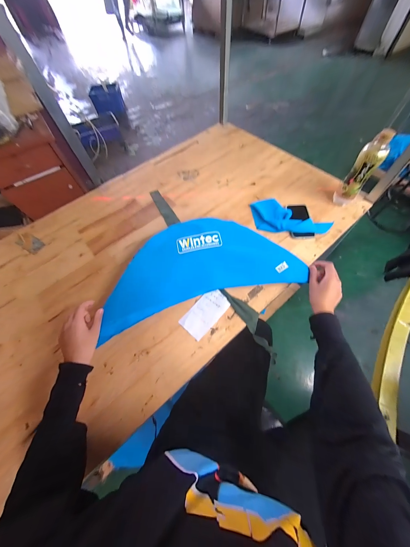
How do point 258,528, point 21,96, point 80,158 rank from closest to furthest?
point 258,528
point 21,96
point 80,158

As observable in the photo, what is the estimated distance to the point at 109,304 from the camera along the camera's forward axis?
492 millimetres

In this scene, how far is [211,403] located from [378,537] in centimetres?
34.3

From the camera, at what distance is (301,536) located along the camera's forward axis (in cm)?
22.0

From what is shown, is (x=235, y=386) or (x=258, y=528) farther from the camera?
(x=235, y=386)

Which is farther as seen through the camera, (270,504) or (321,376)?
(321,376)

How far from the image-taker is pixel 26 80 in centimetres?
119.3

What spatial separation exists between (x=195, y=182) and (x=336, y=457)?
2.784ft

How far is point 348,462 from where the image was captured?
291 millimetres

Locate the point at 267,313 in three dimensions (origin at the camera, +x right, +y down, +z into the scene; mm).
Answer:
(394, 255, 1225)

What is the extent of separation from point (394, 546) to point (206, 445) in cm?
34.4

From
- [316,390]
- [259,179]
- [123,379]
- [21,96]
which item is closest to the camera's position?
[316,390]

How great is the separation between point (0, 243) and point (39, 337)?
0.419 metres

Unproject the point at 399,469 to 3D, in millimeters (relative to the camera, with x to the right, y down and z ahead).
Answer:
(281, 283, 281)

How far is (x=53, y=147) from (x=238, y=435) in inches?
70.59

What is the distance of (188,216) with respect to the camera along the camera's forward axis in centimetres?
69.5

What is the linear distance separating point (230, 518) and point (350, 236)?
79.23 inches

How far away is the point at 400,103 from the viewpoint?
4.452 feet

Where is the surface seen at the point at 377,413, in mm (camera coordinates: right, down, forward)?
(290, 237, 327)

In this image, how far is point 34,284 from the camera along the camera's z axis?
2.011 feet

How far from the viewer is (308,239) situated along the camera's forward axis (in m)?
0.626

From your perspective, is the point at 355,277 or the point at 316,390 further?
the point at 355,277

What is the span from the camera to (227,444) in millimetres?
460
